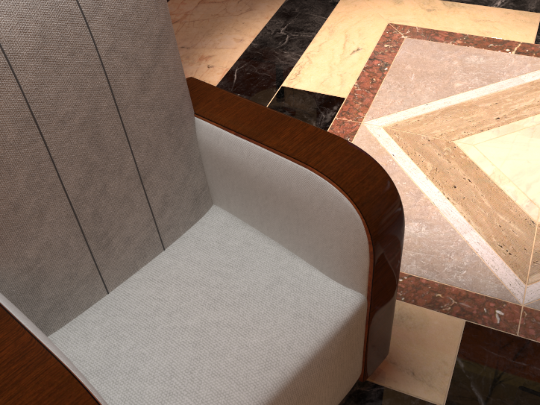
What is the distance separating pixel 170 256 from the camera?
1.32 meters

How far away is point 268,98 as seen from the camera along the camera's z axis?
92.5 inches

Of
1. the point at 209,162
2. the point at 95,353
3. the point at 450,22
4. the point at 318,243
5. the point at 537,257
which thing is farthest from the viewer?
the point at 450,22

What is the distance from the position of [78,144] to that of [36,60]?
16 centimetres

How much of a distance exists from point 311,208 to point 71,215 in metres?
0.43

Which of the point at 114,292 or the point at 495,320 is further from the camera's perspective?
the point at 495,320

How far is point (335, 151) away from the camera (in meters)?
1.19

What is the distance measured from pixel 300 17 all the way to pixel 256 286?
1773 mm

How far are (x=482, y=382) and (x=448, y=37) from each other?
1.50 metres

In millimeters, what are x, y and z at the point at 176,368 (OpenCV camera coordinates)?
(-160, 283, 1130)

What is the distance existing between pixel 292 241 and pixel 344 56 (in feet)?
4.54

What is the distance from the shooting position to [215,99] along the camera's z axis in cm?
136

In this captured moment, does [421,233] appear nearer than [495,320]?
No

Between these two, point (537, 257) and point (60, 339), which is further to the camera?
point (537, 257)

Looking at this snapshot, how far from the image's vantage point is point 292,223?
128 cm

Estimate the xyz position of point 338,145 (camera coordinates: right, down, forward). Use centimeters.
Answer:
(13, -10, 121)

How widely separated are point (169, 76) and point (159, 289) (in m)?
0.40

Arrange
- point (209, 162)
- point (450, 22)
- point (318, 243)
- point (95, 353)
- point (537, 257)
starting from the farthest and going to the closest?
point (450, 22)
point (537, 257)
point (209, 162)
point (318, 243)
point (95, 353)

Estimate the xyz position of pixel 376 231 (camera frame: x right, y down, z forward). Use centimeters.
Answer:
(19, 5, 117)

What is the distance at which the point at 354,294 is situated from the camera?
49.9 inches

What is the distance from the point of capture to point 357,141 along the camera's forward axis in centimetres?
215

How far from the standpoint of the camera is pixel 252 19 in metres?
2.76

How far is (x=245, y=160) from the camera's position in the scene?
1270 mm
